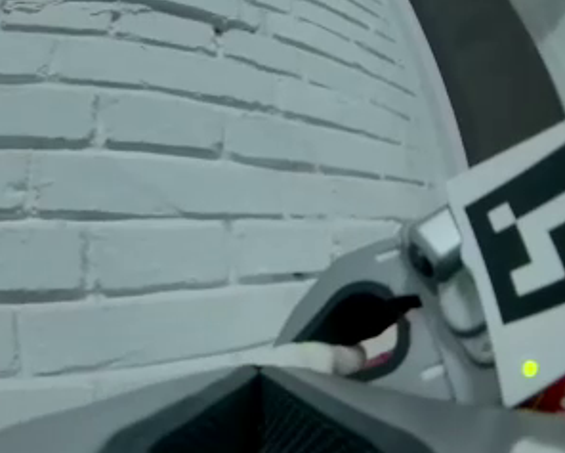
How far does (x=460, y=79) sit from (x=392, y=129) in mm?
238

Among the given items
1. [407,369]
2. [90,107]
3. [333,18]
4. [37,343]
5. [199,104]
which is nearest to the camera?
[407,369]

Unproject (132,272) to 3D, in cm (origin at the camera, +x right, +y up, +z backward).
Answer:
(-12.2, -3.8, -21.4)

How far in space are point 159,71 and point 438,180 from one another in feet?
1.59

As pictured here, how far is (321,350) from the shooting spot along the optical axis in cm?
15.0

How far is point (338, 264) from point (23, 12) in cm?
37.5

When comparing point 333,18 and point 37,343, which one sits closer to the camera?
point 37,343

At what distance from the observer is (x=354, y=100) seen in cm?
41.2

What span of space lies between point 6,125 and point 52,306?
0.520ft

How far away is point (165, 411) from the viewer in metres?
0.07

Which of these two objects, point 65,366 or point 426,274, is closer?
point 426,274

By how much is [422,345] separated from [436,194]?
0.43m

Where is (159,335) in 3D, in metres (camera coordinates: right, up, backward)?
(-0.101, -0.092, -0.218)

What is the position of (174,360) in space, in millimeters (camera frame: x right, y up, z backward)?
(-90, -115, -221)

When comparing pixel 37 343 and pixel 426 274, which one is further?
pixel 37 343

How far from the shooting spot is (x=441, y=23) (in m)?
0.52

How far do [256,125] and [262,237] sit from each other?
0.12m

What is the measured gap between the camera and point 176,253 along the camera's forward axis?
23.7cm

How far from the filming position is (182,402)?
74 mm

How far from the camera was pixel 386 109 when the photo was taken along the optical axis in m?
0.46

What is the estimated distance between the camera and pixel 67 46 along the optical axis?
0.20m

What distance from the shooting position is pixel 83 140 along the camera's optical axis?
205 millimetres

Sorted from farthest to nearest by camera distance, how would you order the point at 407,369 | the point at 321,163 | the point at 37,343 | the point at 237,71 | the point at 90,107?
the point at 321,163, the point at 237,71, the point at 90,107, the point at 37,343, the point at 407,369
